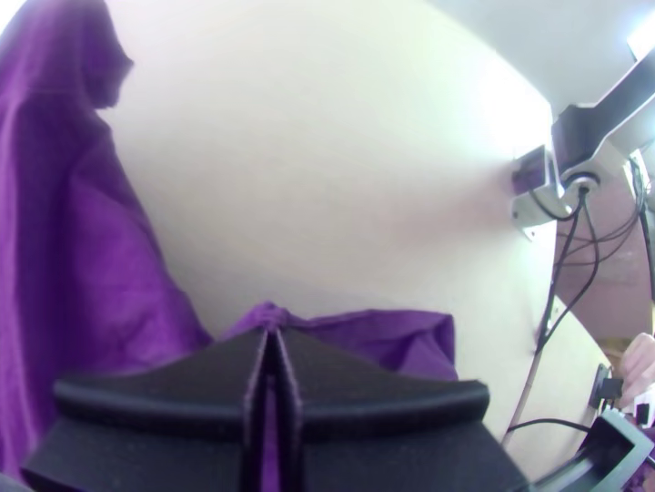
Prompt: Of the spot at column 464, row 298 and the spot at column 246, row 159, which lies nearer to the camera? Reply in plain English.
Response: It looks like the spot at column 246, row 159 is nearer.

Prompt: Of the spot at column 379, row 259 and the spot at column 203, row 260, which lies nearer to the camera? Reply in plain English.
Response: It looks like the spot at column 203, row 260 is nearer.

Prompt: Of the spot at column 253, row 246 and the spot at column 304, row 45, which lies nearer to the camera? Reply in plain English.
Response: It looks like the spot at column 253, row 246 is nearer.

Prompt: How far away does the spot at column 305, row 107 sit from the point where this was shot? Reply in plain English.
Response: Depth: 25.7 centimetres.

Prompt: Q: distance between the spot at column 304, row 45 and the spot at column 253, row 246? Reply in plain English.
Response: About 21.6 centimetres apart.

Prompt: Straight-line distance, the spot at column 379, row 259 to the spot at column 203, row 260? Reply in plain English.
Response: Close to 13.6 centimetres.

